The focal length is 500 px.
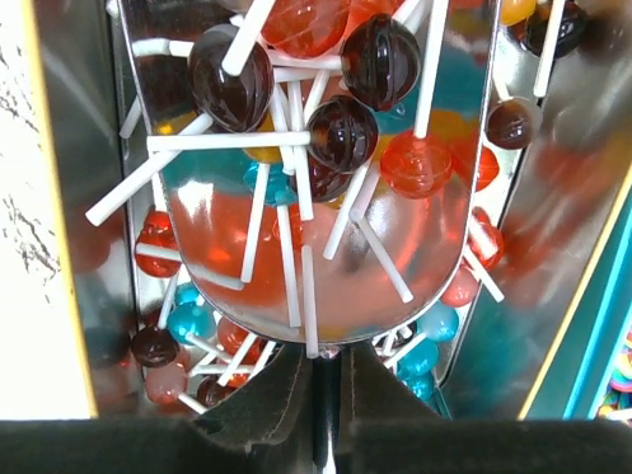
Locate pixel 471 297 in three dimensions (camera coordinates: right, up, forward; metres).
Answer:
(0.049, -0.019, 0.153)

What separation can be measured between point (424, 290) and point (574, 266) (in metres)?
0.041

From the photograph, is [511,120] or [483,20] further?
[511,120]

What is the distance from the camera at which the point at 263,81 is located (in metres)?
0.083

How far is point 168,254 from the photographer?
0.136 m

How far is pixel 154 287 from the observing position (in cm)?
15.6

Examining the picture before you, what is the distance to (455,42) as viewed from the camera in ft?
0.286

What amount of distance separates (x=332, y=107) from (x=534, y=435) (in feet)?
0.231

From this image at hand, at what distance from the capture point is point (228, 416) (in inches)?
3.14

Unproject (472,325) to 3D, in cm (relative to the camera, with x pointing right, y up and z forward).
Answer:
(5.6, -3.2, 17.3)

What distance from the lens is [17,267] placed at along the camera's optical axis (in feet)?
0.513

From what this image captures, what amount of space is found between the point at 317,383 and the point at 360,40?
0.063 metres

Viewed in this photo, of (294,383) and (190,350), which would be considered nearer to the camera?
(294,383)

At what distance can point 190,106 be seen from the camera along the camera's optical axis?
0.296ft

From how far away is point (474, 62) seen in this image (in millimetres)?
89

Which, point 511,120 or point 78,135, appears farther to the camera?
point 511,120

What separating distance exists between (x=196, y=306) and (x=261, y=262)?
2.27 inches

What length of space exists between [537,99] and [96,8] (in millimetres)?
111

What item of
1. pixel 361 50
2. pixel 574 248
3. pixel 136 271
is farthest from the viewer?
pixel 136 271

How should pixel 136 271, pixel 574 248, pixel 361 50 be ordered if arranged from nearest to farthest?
1. pixel 361 50
2. pixel 574 248
3. pixel 136 271

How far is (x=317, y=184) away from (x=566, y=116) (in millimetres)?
71

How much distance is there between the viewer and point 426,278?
0.108 m

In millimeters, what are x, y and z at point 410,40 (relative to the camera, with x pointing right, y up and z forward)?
(16, 33, 85)
